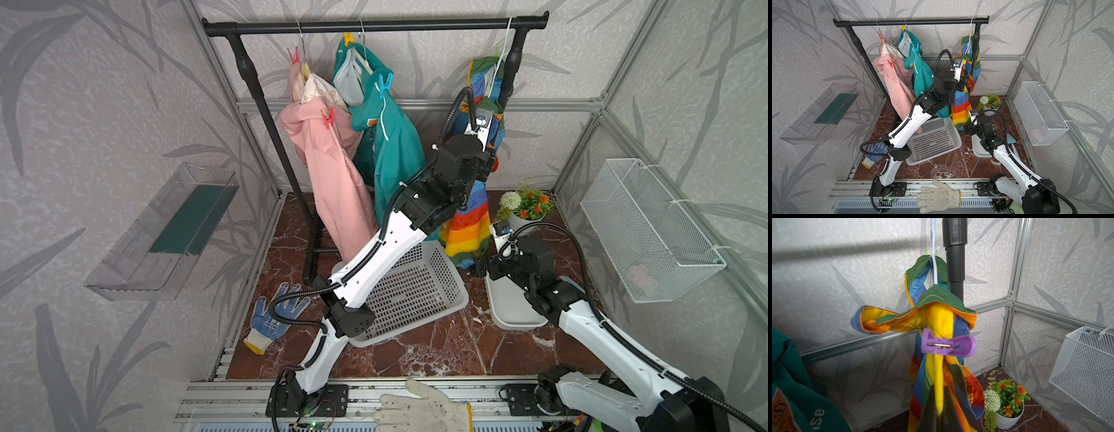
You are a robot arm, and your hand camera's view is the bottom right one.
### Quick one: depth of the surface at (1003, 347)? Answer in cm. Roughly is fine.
71 cm.

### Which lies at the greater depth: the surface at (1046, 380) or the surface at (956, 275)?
The surface at (1046, 380).

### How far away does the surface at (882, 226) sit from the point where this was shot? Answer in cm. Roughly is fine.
32 cm.

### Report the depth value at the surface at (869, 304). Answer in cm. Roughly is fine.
38 cm.

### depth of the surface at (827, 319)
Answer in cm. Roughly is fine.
35 cm.

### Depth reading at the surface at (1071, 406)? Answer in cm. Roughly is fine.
47 cm.

